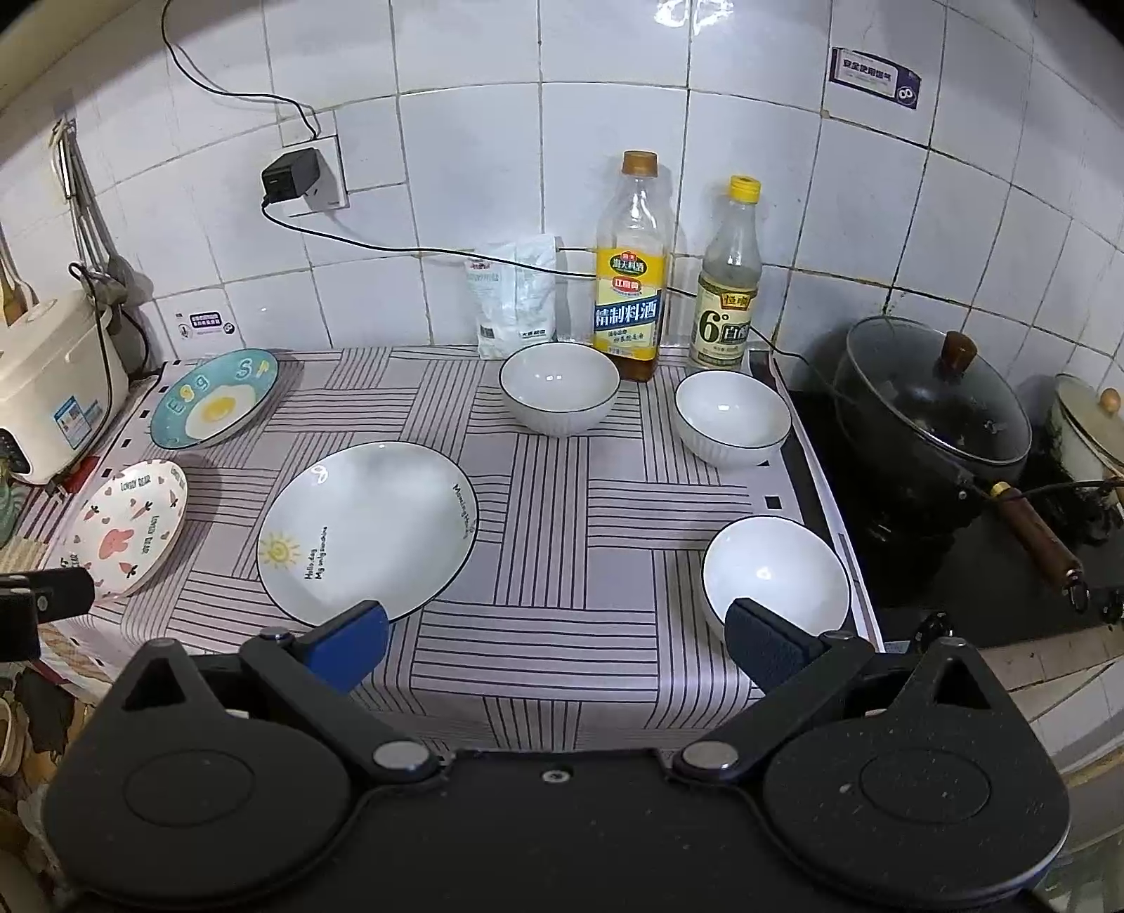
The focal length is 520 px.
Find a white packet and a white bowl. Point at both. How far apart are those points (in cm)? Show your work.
White packet: at (513, 299), depth ~ 55.9 cm
White bowl: at (560, 388), depth ~ 54.8 cm
Gap in the image plane ~ 11.7 cm
Depth gap = 55.9 - 54.8 = 1.1 cm
Straight-line distance = sqrt(gap in the image plane**2 + depth gap**2) = sqrt(11.7**2 + 1.1**2) = 11.8 cm
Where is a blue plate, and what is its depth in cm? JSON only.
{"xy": [216, 401], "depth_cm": 58.5}
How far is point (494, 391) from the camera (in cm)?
58.2
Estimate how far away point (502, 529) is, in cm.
44.7
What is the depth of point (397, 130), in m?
0.460
